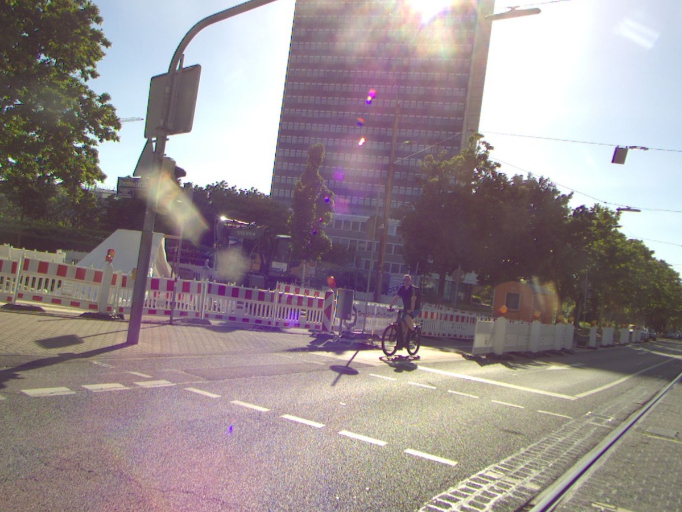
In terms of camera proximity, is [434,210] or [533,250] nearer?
[434,210]

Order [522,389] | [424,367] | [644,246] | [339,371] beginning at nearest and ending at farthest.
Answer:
[339,371], [522,389], [424,367], [644,246]

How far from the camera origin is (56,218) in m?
60.3

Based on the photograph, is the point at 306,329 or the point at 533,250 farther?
the point at 533,250

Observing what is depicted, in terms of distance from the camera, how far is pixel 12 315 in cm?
1025

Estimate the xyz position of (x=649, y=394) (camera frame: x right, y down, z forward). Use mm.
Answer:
(6949, 3017, 13219)

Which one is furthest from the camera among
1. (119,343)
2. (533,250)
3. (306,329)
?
(533,250)

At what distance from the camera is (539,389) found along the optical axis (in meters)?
11.1

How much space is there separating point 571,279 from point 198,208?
3387 cm

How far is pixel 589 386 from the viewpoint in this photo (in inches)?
499

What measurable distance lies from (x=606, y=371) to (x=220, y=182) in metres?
45.9

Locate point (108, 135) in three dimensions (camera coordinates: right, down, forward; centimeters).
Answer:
(-941, -467, 2218)

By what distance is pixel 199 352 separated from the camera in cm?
952

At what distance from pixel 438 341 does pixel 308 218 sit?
23.6ft

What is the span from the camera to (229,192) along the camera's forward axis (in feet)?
175

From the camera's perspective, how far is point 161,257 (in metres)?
19.6

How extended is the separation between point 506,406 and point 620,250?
49597mm

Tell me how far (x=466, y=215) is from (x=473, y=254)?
10.2m

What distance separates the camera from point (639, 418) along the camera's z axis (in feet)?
31.3

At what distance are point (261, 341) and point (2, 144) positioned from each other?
16651 millimetres

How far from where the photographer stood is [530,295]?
3001cm

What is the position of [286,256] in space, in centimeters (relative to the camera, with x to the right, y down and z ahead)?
(-255, 0, 2583)

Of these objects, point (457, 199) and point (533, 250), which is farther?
point (533, 250)
